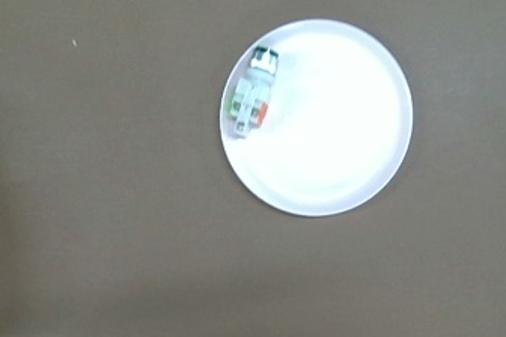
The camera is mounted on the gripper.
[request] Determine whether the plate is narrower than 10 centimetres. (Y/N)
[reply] N
